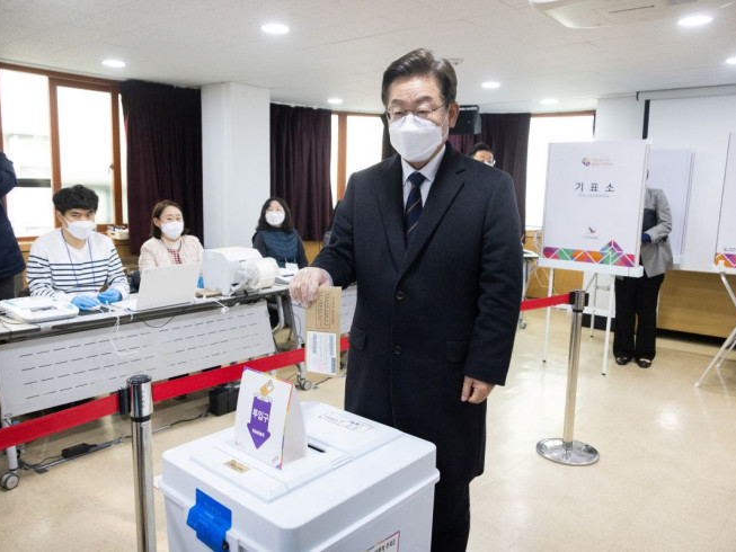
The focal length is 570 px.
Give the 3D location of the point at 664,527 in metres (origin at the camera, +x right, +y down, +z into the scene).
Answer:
(1.23, 1.05, 2.38)

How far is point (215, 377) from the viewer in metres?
1.70

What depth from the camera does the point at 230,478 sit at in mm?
1001

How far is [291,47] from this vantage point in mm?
4215

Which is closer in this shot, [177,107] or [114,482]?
[114,482]

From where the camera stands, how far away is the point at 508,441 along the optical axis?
316cm

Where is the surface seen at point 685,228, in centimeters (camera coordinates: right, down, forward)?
(274, -41, 495)

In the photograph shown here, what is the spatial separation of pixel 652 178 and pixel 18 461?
510 cm

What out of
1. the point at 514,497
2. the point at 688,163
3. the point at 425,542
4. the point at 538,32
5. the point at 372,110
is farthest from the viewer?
the point at 372,110

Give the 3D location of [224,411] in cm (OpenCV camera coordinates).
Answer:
(-87, 83, 343)

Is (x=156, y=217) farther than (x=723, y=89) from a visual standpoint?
No

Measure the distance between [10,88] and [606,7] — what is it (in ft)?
17.4

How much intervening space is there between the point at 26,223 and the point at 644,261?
5501 mm

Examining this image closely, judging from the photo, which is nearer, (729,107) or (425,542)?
(425,542)

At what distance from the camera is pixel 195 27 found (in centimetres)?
369

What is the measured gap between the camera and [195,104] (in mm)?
6156

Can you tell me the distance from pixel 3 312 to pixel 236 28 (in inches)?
88.9

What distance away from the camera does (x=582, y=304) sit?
9.34 ft

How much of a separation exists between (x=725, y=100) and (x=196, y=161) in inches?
209

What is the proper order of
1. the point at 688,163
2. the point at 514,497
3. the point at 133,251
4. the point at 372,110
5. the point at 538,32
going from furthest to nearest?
the point at 372,110 > the point at 133,251 > the point at 688,163 > the point at 538,32 > the point at 514,497

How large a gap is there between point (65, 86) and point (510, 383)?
487cm

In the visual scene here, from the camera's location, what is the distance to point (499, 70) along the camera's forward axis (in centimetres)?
484

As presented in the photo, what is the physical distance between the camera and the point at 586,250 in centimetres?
385
